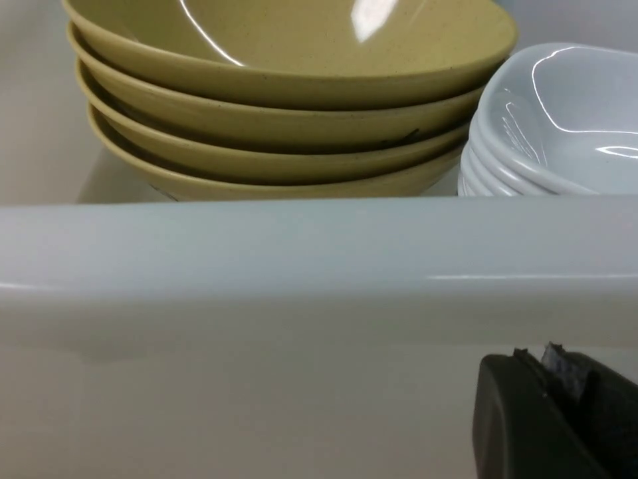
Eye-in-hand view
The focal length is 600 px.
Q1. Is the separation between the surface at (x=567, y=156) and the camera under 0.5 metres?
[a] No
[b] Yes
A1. [b]

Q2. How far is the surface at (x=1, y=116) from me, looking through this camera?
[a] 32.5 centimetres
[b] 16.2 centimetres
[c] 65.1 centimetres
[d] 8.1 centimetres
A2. [a]

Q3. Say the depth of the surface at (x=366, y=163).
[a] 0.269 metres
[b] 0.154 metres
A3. [a]

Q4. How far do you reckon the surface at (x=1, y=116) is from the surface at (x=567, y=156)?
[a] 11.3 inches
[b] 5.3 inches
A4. [a]

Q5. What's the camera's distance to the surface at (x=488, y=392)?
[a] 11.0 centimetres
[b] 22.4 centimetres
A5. [a]

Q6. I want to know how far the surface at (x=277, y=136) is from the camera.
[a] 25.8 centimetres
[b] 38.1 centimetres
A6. [a]

